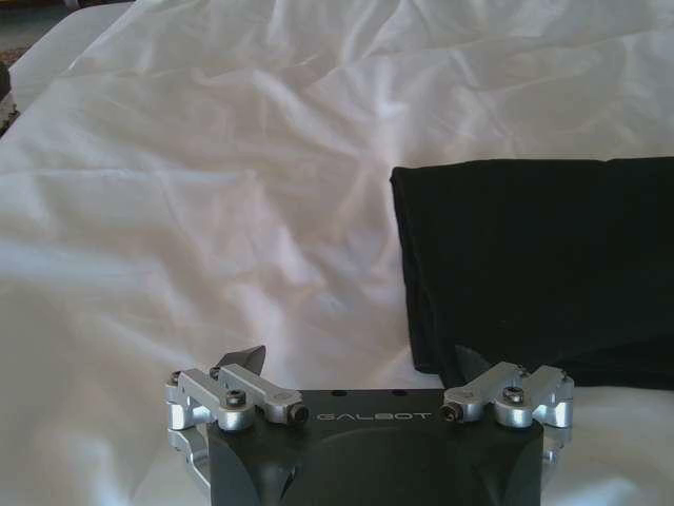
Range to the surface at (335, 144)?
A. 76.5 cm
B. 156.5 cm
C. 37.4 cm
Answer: C
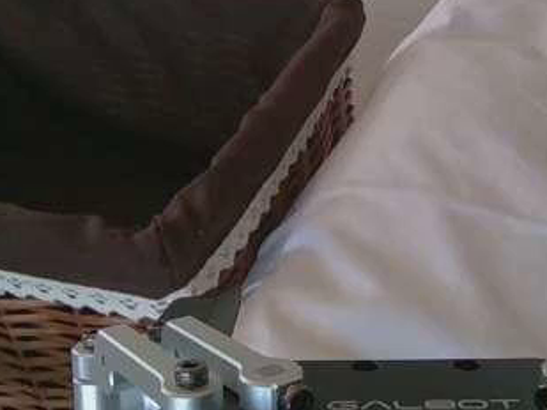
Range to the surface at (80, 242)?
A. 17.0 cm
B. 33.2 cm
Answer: B
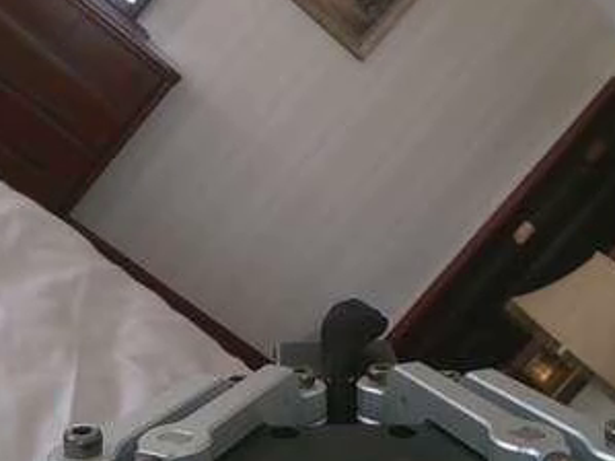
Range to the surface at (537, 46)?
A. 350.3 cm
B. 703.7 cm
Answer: A
